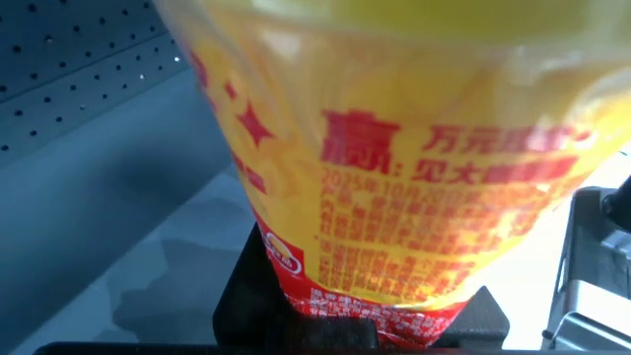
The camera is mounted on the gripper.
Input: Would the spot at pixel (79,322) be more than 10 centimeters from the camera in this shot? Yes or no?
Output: Yes
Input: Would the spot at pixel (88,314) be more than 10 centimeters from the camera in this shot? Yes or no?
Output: Yes
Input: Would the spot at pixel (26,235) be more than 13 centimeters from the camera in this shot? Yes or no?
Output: Yes
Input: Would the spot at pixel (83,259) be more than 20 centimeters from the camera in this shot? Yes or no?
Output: Yes
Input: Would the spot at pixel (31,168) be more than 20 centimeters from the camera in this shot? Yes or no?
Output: Yes
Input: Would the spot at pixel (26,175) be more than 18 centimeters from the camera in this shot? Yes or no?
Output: Yes
